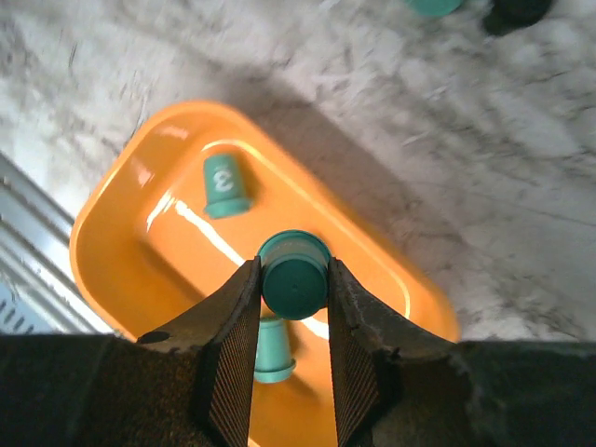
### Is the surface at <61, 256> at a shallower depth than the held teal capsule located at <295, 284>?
nope

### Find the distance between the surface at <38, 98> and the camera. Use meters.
0.297 meters

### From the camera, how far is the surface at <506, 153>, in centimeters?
26.1 centimeters

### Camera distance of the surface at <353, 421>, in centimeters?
6.7 centimeters

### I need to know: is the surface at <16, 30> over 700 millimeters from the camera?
nope

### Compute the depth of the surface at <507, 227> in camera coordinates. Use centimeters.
26.8 centimeters

